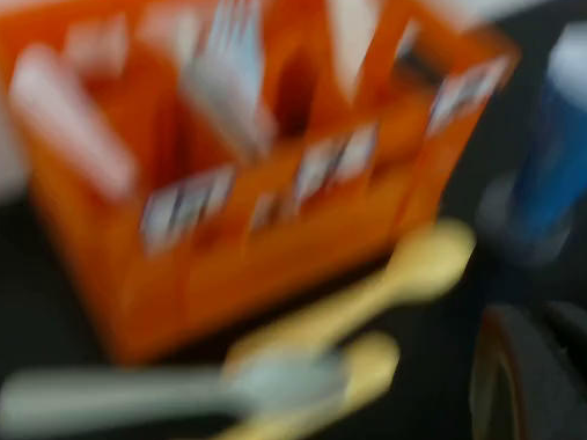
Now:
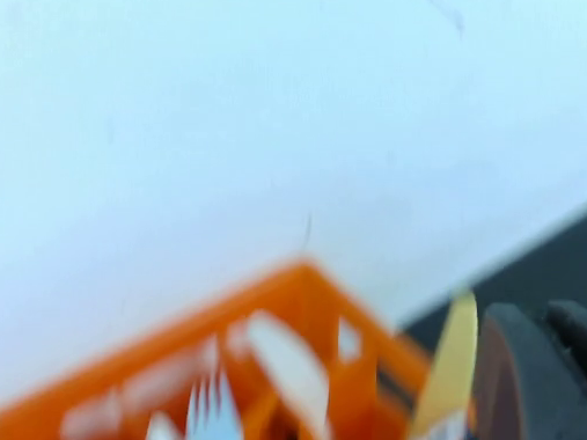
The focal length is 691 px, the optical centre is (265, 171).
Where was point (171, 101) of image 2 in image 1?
out of view
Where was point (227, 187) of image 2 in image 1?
out of view
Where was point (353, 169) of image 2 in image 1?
out of view
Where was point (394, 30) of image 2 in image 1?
out of view
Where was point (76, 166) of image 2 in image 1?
out of view
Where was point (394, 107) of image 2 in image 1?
out of view
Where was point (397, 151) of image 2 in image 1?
out of view
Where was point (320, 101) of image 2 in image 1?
out of view
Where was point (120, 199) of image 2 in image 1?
out of view
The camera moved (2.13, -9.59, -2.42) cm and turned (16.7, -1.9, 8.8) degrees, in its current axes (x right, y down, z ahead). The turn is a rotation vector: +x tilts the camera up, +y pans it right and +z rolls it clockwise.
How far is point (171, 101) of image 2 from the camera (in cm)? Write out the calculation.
Same point in image 1: out of view, so can't triangulate
Depth by eye ≈ 32.5 cm
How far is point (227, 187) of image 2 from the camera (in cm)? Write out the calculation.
Same point in image 1: out of view, so can't triangulate
Depth by eye ≈ 37.2 cm
